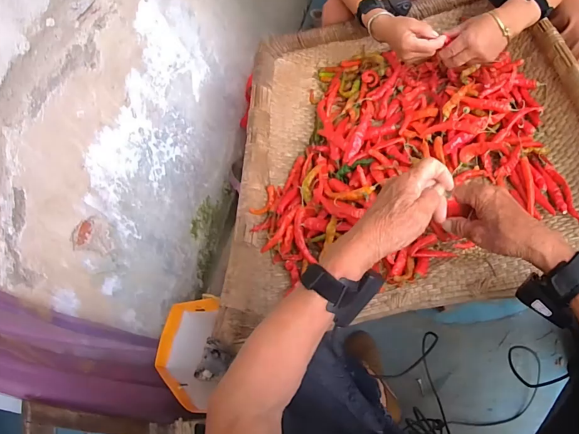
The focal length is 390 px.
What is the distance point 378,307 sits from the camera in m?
0.517

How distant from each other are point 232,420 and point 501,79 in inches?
25.09

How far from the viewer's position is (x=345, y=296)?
35.7 centimetres

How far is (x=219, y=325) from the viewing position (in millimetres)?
557

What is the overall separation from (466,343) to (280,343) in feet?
1.895

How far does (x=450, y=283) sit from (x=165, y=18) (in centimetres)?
82.0

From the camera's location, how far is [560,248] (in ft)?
0.991

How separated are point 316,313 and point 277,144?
0.439 m

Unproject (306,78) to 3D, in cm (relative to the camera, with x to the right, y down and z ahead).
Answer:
(3.1, -30.2, 80.9)

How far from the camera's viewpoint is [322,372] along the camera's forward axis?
1.366ft

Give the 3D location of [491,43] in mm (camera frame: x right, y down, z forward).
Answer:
(307, -272, 496)

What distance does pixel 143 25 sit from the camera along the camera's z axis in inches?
28.98

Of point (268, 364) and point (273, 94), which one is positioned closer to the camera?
point (268, 364)

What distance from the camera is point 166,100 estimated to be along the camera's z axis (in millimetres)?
828

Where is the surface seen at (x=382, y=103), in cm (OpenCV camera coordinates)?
(16.9, -21.3, 68.3)

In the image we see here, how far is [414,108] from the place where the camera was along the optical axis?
0.637 m

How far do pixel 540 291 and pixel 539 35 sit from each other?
17.91 inches

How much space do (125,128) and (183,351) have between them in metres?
0.461

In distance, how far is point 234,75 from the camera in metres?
1.046
